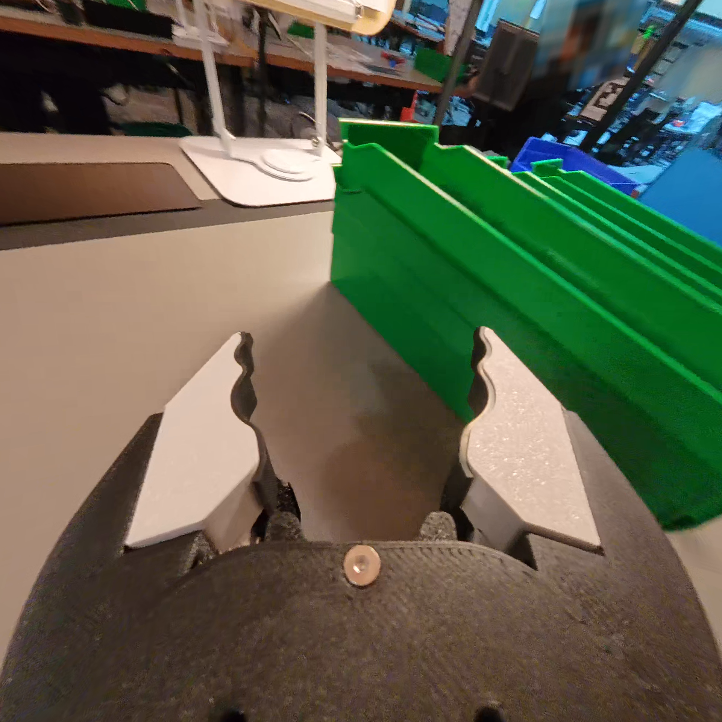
Euclidean the spot at pixel column 446, row 494–the spot at pixel column 38, row 534 (meters) = 0.209
distance the spot at pixel column 599, row 700 to the spot at pixel column 258, row 317 (meters) = 0.253
the spot at pixel column 446, row 494 depth estimate (meters) = 0.194
the spot at pixel column 38, row 534 range from camera (meters) = 0.138
nearer item, the spot at pixel column 258, row 317 vs the spot at pixel column 599, row 700 = spot at pixel column 599, row 700
